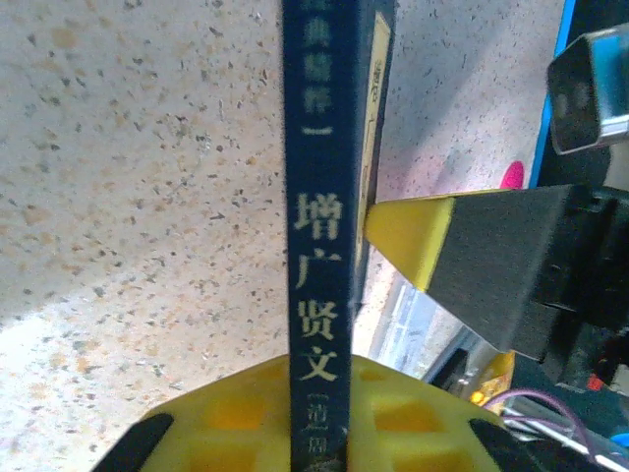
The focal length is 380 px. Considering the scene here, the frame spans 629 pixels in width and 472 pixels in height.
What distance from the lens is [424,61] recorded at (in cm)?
19.7

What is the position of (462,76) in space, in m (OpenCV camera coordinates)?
(0.091, -0.098, 0.233)

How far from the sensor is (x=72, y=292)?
101 millimetres

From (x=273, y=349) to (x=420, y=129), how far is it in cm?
14.1

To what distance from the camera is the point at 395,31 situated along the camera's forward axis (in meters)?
0.172

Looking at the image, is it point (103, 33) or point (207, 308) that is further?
point (207, 308)

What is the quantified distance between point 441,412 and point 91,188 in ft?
0.313

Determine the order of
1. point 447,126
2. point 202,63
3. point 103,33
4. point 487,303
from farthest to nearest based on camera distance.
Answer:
point 447,126
point 487,303
point 202,63
point 103,33

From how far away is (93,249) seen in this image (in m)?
0.102

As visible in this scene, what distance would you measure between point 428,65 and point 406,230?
0.107 meters

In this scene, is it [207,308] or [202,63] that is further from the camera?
[207,308]

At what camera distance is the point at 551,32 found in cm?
33.7

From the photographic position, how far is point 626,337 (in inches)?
4.92

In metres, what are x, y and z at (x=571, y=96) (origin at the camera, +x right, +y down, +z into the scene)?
(0.111, -0.060, 0.163)

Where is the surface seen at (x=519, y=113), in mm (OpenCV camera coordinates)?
(180, -107, 334)

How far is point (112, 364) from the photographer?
0.115 meters

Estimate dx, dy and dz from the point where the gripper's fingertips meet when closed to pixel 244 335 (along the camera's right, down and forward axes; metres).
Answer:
(-0.030, 0.006, 0.062)

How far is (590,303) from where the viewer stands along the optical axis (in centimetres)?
12.7

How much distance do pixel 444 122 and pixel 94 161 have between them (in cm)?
19.9

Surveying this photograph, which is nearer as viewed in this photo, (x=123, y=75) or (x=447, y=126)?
(x=123, y=75)

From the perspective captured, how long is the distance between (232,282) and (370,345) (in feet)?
0.431

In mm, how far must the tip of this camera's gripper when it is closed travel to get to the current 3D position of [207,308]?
59

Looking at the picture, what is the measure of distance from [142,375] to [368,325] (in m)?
0.141

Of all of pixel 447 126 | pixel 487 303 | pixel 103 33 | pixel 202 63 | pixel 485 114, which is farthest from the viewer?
pixel 485 114

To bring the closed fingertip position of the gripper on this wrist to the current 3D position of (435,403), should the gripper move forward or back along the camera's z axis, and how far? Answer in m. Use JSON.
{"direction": "back", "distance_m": 0.026}

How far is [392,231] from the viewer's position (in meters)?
0.151

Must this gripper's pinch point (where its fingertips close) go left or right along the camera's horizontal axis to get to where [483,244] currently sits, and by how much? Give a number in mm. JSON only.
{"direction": "right", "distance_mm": 57}
